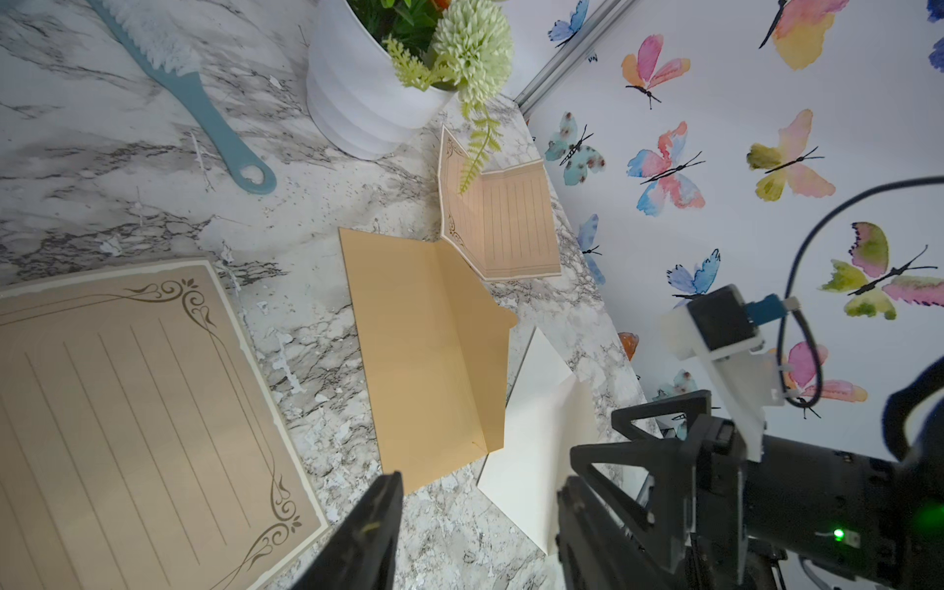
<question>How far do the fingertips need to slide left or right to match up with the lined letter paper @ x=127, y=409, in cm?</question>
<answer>left by 18.6 cm</answer>
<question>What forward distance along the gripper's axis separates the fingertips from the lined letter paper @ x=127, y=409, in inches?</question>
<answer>about 2.7 in</answer>
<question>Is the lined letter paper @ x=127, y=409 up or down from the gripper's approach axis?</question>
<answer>down</answer>
